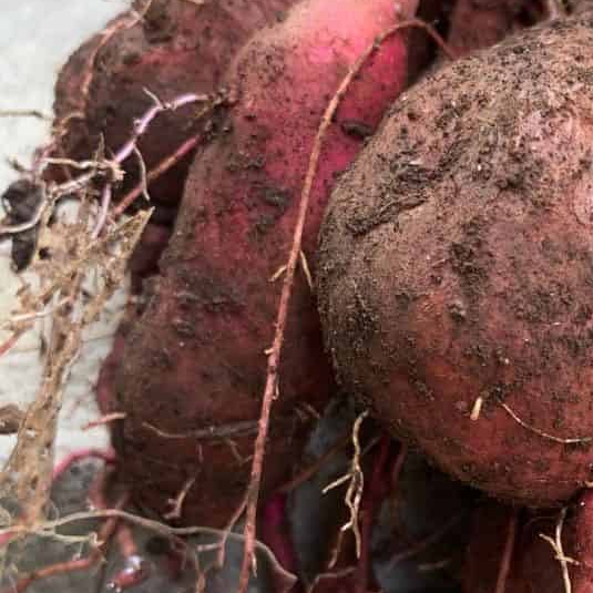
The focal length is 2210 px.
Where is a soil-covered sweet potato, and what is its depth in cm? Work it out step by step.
Location: (541, 271)
Edge pixels: (518, 34), (563, 500)
Apparent span = √((563 - 518)² + (500 - 34)²) = 468 px
True span ≈ 10.4 cm
Depth = focal length · true span / apparent span = 2210 · 10.4 / 468 = 49.1 cm
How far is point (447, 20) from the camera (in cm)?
59.7
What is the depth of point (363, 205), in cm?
49.9
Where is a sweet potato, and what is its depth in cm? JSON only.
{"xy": [258, 227], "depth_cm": 53.7}
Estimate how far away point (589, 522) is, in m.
0.50
